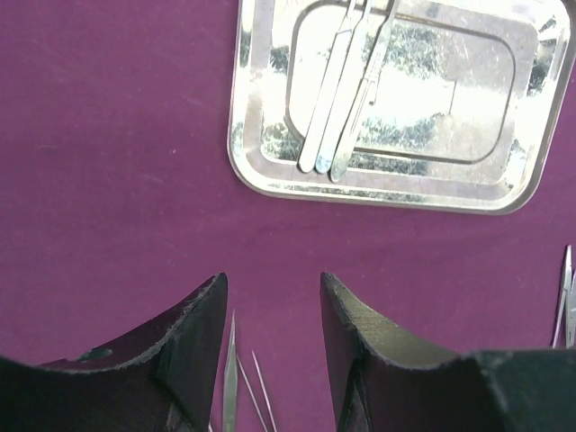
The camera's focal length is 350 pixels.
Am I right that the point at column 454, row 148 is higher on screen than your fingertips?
yes

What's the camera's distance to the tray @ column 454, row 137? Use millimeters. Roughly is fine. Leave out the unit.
265

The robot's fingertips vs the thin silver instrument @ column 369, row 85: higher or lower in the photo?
lower

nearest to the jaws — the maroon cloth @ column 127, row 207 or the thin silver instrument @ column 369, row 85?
maroon cloth

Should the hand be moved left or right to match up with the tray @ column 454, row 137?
right

